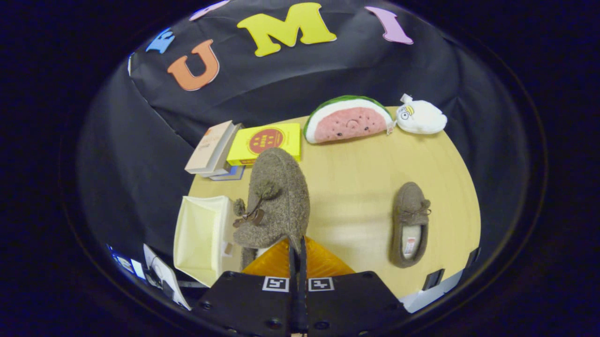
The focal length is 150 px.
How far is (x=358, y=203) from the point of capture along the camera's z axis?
36.2cm

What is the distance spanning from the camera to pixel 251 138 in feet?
1.737

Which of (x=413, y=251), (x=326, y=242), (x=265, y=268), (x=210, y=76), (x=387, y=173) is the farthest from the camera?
(x=210, y=76)

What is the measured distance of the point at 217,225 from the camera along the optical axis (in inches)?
10.33

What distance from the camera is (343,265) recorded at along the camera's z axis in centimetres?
8.2

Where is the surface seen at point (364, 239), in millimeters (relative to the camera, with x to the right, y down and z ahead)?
(141, 185, 300)

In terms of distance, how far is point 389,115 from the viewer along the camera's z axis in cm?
39.9

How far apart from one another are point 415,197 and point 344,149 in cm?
28.4

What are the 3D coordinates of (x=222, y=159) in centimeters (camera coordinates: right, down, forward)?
(-30.1, -5.0, 49.6)

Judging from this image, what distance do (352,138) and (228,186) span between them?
48.6 cm

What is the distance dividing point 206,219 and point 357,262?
41.3 centimetres

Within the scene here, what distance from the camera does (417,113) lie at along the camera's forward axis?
35.5cm

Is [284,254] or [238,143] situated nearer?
[284,254]

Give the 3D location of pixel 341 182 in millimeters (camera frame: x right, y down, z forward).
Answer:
(104, 35, 412)

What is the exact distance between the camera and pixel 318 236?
1.094ft

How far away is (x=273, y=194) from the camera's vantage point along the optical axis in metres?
0.138

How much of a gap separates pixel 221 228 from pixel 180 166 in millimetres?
890

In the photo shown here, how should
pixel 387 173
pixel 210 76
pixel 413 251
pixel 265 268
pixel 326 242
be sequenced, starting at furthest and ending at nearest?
1. pixel 210 76
2. pixel 387 173
3. pixel 326 242
4. pixel 413 251
5. pixel 265 268

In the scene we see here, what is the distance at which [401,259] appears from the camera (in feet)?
0.643

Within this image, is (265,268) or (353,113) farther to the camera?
(353,113)

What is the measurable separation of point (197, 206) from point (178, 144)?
76.5cm

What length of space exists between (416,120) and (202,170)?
2.538 ft

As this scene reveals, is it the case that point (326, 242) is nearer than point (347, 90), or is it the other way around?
point (326, 242)
